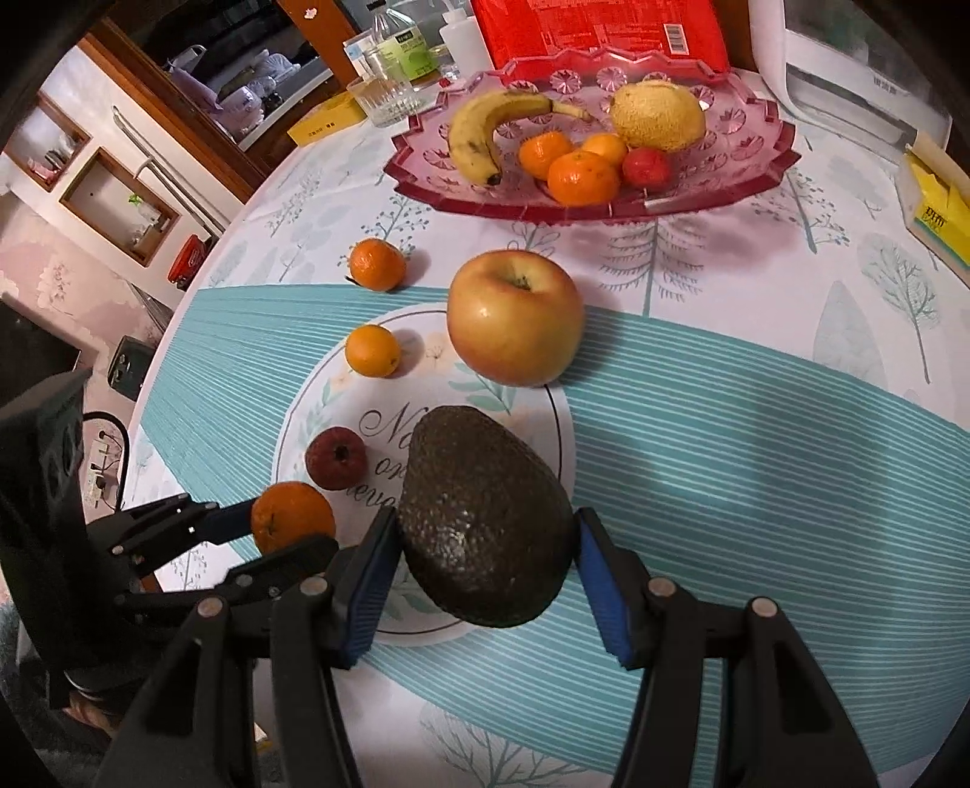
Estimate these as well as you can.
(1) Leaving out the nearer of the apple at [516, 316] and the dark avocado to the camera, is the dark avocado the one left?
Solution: no
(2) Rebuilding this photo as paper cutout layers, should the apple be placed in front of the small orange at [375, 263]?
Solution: yes
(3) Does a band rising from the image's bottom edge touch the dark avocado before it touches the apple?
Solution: yes
